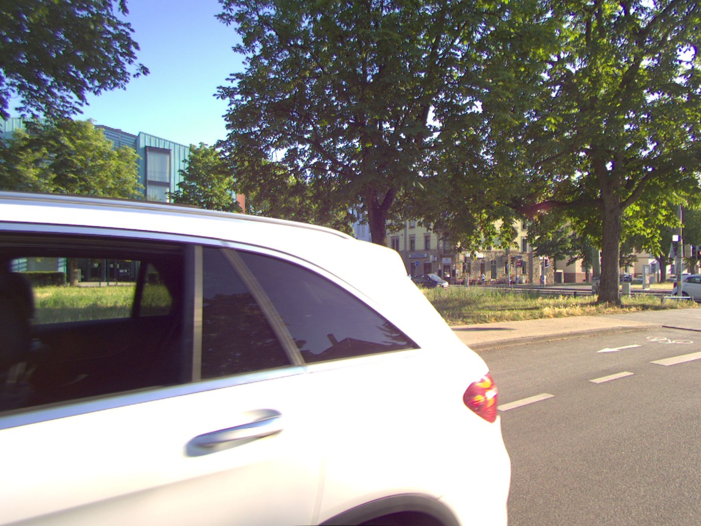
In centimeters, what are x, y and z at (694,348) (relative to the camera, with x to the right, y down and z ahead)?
(601, 144, 758)

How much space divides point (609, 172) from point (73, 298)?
16.5 metres

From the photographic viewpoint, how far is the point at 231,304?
103 inches

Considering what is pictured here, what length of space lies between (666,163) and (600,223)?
2.69m

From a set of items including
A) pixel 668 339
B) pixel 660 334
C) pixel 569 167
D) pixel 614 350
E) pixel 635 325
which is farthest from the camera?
pixel 569 167

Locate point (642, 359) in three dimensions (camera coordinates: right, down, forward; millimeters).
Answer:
(4458, 1419, 6634)

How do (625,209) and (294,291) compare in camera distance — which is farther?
(625,209)

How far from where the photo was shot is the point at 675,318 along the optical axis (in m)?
11.6

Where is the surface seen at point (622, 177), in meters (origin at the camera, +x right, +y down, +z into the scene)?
(10.55, -3.20, 16.91)

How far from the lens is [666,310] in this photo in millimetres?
13541

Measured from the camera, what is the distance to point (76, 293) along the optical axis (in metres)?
2.09

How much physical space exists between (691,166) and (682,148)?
76.1 inches

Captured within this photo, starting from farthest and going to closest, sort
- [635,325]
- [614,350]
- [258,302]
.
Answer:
[635,325], [614,350], [258,302]

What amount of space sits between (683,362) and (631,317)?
5.56 meters

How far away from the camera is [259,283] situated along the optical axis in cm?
260

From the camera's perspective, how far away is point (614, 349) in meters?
7.44

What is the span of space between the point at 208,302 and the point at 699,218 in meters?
78.3

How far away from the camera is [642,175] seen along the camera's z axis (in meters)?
15.0

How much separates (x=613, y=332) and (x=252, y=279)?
9225 mm

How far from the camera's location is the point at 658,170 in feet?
48.3

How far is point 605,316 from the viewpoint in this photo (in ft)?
37.1

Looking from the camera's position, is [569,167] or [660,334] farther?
[569,167]

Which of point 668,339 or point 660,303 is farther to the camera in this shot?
point 660,303
